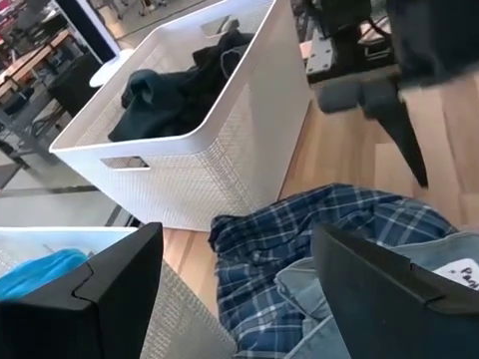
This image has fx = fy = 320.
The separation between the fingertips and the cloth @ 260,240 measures 33 cm.
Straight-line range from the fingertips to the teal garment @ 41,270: 28 cm.
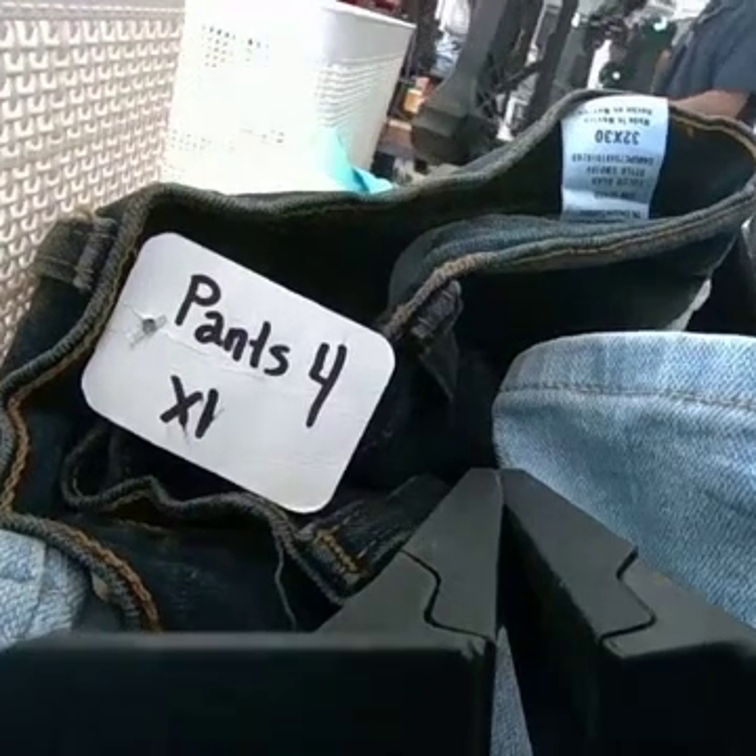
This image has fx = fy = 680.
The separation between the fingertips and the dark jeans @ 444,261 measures 5 cm.
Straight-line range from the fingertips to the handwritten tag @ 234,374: 5 cm.
